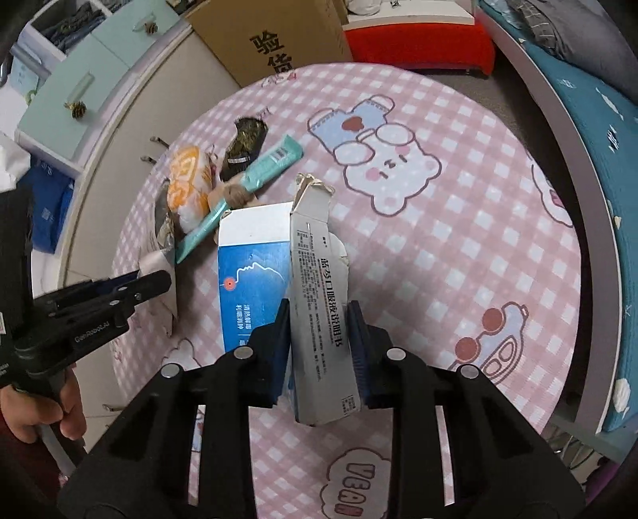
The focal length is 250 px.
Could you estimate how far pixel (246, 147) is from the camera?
Roughly 9 in.

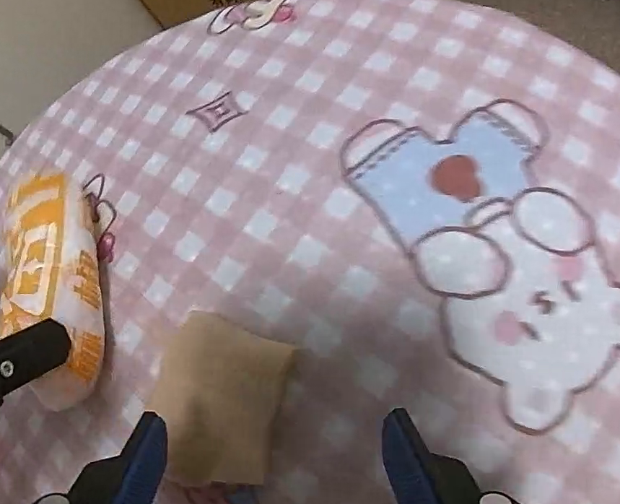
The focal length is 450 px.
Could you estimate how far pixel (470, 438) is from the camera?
Roughly 5 in.

